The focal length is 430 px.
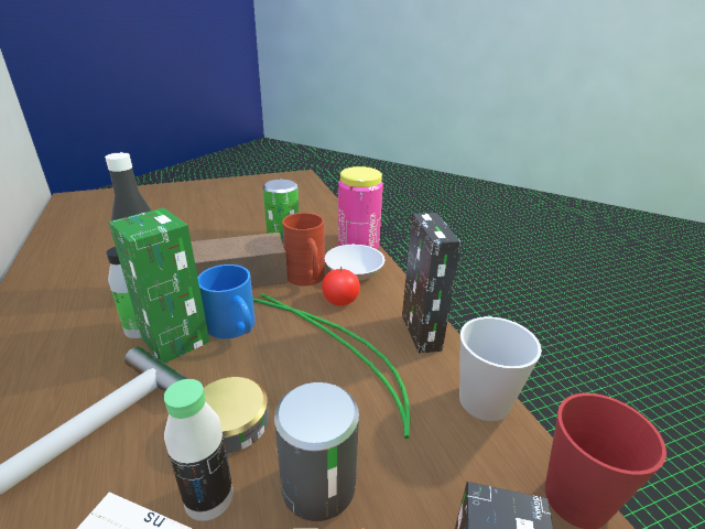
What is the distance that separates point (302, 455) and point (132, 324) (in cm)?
37.5

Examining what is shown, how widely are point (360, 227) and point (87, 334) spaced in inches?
18.58

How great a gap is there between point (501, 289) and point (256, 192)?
1534mm

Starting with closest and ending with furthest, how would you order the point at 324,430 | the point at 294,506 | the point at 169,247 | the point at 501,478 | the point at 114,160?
1. the point at 324,430
2. the point at 294,506
3. the point at 501,478
4. the point at 169,247
5. the point at 114,160

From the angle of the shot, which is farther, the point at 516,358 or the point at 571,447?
the point at 516,358

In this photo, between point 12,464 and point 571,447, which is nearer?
point 571,447

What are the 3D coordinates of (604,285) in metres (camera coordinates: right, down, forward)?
(1.325, 0.113, 2.277)

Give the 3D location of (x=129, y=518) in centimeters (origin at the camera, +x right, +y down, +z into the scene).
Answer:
(-16.0, 18.3, 31.1)

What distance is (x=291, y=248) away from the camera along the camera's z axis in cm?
71.6

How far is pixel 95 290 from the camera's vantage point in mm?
721

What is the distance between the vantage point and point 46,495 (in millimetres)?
419

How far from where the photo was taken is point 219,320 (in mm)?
606

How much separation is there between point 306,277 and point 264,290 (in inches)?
2.91

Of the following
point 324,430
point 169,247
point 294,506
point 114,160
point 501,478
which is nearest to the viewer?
point 324,430

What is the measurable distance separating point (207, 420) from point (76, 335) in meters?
0.382

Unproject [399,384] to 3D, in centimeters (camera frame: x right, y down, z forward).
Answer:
(6.0, 15.2, 55.1)

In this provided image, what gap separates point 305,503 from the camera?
1.271 ft

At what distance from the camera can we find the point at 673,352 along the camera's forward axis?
72.33 inches

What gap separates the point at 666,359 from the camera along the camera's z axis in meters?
1.795

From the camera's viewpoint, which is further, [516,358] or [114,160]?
[114,160]

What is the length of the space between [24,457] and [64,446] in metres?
0.033

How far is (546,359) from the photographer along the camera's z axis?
1777 millimetres

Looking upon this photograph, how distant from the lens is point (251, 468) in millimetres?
449
